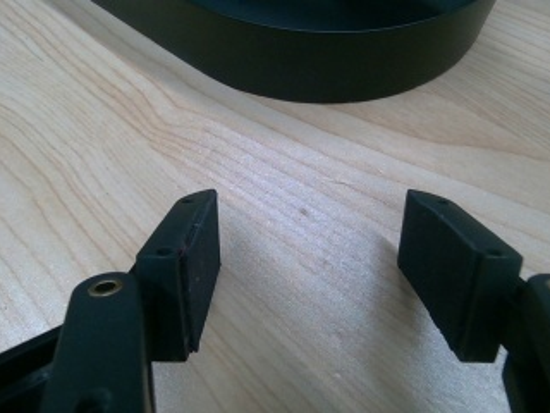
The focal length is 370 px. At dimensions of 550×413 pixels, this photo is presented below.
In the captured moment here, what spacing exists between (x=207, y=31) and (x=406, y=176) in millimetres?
82

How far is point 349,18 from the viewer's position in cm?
16.0

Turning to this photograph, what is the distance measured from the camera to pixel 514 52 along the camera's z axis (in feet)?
0.496

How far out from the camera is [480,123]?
0.133m

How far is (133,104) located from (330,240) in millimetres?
89

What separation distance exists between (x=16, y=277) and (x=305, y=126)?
0.333 feet

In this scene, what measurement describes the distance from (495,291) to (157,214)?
0.303ft

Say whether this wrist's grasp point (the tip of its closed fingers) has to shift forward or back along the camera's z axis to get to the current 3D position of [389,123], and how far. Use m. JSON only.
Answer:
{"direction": "forward", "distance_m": 0.021}

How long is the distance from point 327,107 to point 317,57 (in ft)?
0.074

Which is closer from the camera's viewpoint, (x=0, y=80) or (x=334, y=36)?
(x=334, y=36)

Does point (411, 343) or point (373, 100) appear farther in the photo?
point (373, 100)

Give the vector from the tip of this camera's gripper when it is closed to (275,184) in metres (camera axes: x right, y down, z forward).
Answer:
(-0.010, -0.013, 0.009)

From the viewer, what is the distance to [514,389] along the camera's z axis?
0.207 feet

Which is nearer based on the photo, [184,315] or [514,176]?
[184,315]

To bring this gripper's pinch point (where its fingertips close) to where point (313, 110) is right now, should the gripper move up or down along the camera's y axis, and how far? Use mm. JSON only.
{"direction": "up", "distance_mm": 41}

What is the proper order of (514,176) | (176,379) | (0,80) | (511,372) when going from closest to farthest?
(511,372) → (176,379) → (514,176) → (0,80)

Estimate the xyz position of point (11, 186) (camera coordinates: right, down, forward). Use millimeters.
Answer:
(-86, -6, 123)

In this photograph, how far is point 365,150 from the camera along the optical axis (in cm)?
12.8

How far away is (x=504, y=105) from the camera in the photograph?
137 millimetres

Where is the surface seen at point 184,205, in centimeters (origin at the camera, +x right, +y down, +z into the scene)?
(-2.1, 0.0, 8.7)

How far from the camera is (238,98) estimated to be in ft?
0.459

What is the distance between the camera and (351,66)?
0.399 feet

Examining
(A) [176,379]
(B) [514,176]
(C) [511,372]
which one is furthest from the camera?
(B) [514,176]

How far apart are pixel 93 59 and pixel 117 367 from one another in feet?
0.466

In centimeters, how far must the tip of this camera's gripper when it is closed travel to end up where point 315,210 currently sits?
0.7

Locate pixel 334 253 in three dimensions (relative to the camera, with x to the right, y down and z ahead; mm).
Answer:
(17, 14, 110)

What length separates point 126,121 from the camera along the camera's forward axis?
13.5 centimetres
